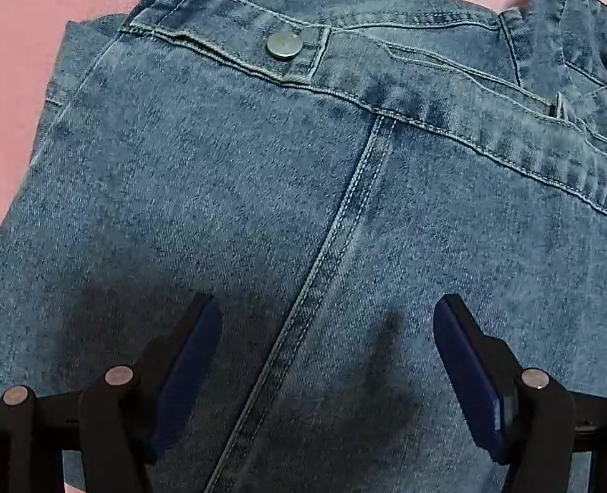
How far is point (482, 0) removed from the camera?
182 mm

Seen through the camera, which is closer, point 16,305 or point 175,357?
point 175,357

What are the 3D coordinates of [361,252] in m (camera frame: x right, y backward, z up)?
(0.023, -0.151, -0.003)

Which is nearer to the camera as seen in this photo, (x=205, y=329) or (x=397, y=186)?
(x=205, y=329)

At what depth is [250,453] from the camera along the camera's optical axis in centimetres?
14.0

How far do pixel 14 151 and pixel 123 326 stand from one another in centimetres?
10.8

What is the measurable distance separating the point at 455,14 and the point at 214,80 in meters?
0.135

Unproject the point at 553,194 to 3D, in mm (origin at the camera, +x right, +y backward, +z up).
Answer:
(125, -162, 23)

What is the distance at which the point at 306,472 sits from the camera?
5.56 inches

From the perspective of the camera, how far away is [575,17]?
6.64 inches

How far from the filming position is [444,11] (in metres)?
0.170

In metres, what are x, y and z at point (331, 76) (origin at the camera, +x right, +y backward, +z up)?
(0.012, -0.154, 0.073)

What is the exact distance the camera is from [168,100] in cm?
14.8

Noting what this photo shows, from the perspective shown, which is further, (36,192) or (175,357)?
(36,192)

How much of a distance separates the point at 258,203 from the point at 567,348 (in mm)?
165

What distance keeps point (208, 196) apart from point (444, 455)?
151 mm

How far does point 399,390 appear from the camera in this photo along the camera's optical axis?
0.148m

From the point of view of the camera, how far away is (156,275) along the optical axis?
14.2cm

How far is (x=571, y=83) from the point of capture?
0.175 meters

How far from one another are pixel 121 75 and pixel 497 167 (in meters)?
0.178
